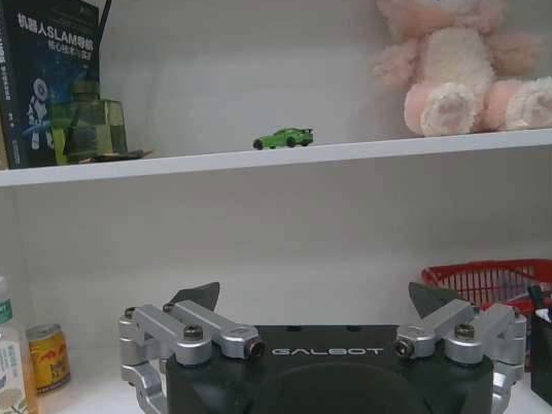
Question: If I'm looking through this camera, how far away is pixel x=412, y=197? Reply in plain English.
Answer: Judging by eye, pixel x=412, y=197 is 27.7 inches from the camera.

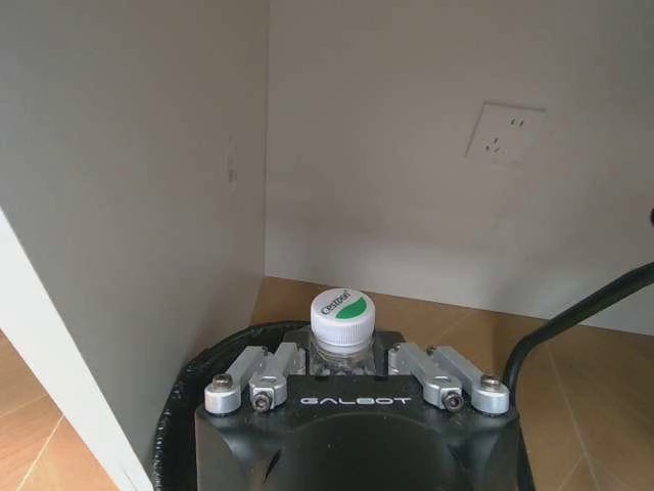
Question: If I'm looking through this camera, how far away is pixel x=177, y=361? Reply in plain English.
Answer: Judging by eye, pixel x=177, y=361 is 14.7 inches from the camera.

